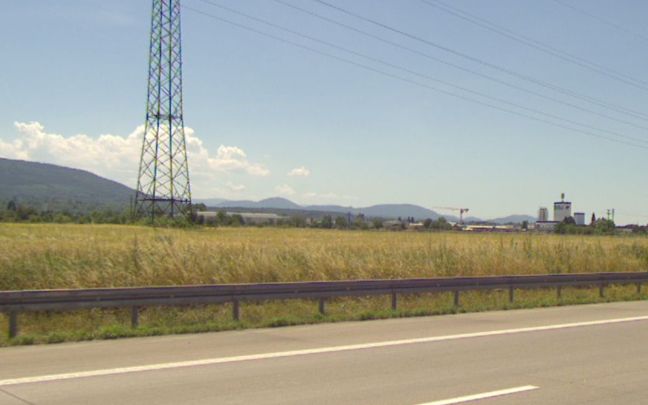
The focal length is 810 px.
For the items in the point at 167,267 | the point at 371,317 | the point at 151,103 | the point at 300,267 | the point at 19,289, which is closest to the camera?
the point at 19,289

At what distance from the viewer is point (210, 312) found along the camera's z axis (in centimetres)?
1637

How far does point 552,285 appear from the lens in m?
24.3

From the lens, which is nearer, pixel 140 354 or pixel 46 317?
pixel 140 354

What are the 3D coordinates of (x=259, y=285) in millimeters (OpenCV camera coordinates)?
(-1191, 1517, 15161)

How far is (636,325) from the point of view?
14312mm

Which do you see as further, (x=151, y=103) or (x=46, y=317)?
(x=151, y=103)

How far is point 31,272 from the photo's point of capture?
51.2 feet

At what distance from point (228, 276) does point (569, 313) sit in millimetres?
7443

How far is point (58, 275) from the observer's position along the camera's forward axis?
1579cm

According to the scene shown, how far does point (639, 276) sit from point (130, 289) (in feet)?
51.6

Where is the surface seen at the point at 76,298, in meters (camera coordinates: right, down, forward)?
(-3.96, 1.49, 13.10)

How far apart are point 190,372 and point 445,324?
6.62 m

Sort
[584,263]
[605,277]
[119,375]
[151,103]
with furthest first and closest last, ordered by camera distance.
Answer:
[151,103]
[584,263]
[605,277]
[119,375]

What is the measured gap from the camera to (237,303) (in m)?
14.9

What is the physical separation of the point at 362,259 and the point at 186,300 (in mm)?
7827

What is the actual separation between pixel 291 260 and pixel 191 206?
54.0 meters

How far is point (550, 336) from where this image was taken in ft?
41.4

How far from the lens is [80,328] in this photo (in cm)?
1263

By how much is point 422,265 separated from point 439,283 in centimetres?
371

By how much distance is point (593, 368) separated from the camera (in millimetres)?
9444

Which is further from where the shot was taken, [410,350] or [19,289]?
[19,289]

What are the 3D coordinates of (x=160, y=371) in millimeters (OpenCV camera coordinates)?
(-1861, 1856, 9237)
